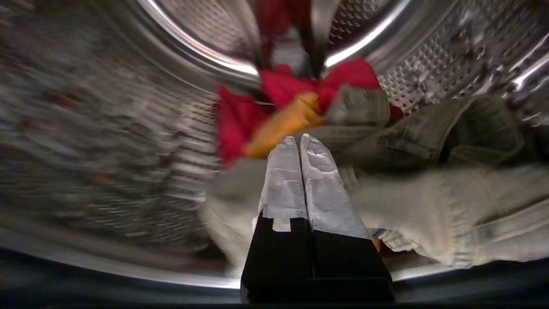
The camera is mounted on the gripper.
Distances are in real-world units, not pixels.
Distance, the spot at [61, 70] to the spot at [394, 87]?

I'd say 45.1 centimetres.

Where along the depth axis is the spot at [377, 59], counting from the camera?

Roughly 45.2 centimetres.

Could you check which is nearer to the camera, the spot at [398, 46] or the spot at [61, 70]?

Looks like the spot at [61, 70].

Which is nearer in depth, the spot at [72, 66] or the spot at [314, 18]?

It's the spot at [72, 66].

